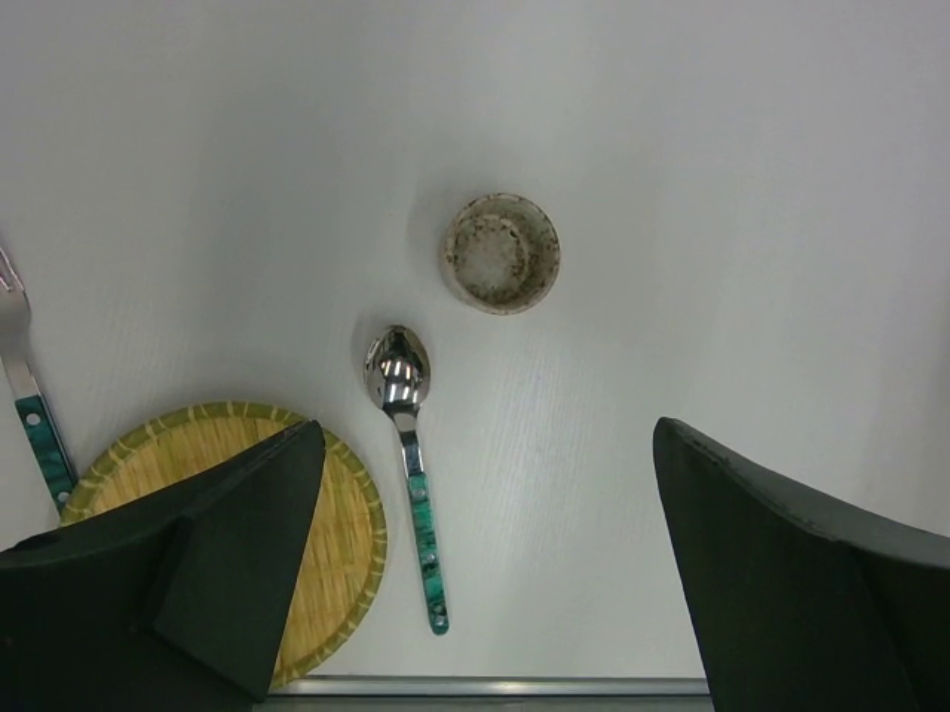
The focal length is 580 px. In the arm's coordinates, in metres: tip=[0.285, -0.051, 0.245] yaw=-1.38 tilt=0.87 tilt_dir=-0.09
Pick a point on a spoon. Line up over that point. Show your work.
Spoon: pixel (397, 362)
Where the gripper would land: (385, 373)
Gap right in the image ≈ 0.006 m
Gap up in the image ≈ 0.007 m
Image right, in the arm's axes = (cos(yaw), sin(yaw)) = (cos(-1.38), sin(-1.38)) = (0.190, -0.982)
Image up, in the arm's axes = (-sin(yaw), cos(yaw)) = (0.982, 0.190)
Move = gap right × image right + gap up × image up = 0.006 × (0.190, -0.982) + 0.007 × (0.982, 0.190) = (0.008, -0.005) m
Target = tip + move = (0.285, -0.051) + (0.008, -0.005) = (0.293, -0.056) m
Length of the move = √(0.008² + (-0.005)²) = 0.009 m
Lined up before the move (within 0.02 m)? 0.009 < 0.02, so yes
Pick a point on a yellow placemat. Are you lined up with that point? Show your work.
Yellow placemat: pixel (175, 445)
Where the gripper would land: (385, 373)
Gap right in the image ≈ -0.118 m
Gap up in the image ≈ -0.038 m
Image right, in the arm's axes = (cos(yaw), sin(yaw)) = (cos(-1.38), sin(-1.38)) = (0.190, -0.982)
Image up, in the arm's axes = (-sin(yaw), cos(yaw)) = (0.982, 0.190)
Move = gap right × image right + gap up × image up = -0.118 × (0.190, -0.982) + (-0.038) × (0.982, 0.190) = (-0.060, 0.109) m
Target = tip + move = (0.285, -0.051) + (-0.060, 0.109) = (0.225, 0.058) m
Length of the move = √((-0.060)² + 0.109²) = 0.124 m
Lined up (within 0.02 m)? 0.124 ≥ 0.02, so no
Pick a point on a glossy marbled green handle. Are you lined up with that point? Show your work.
Glossy marbled green handle: pixel (57, 470)
Where the gripper would land: (385, 373)
Gap right in the image ≈ -0.181 m
Gap up in the image ≈ -0.051 m
Image right, in the arm's axes = (cos(yaw), sin(yaw)) = (cos(-1.38), sin(-1.38)) = (0.190, -0.982)
Image up, in the arm's axes = (-sin(yaw), cos(yaw)) = (0.982, 0.190)
Move = gap right × image right + gap up × image up = -0.181 × (0.190, -0.982) + (-0.051) × (0.982, 0.190) = (-0.084, 0.168) m
Target = tip + move = (0.285, -0.051) + (-0.084, 0.168) = (0.201, 0.117) m
Length of the move = √((-0.084)² + 0.168²) = 0.188 m
Lined up (within 0.02 m)? 0.188 ≥ 0.02, so no
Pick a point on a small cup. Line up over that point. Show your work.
Small cup: pixel (499, 260)
Where the gripper would land: (385, 373)
Gap right in the image ≈ 0.076 m
Gap up in the image ≈ 0.072 m
Image right, in the arm's axes = (cos(yaw), sin(yaw)) = (cos(-1.38), sin(-1.38)) = (0.190, -0.982)
Image up, in the arm's axes = (-sin(yaw), cos(yaw)) = (0.982, 0.190)
Move = gap right × image right + gap up × image up = 0.076 × (0.190, -0.982) + 0.072 × (0.982, 0.190) = (0.085, -0.061) m
Target = tip + move = (0.285, -0.051) + (0.085, -0.061) = (0.370, -0.112) m
Length of the move = √(0.085² + (-0.061)²) = 0.105 m
Lined up before the move (within 0.02 m)? 0.105 ≥ 0.02, so no
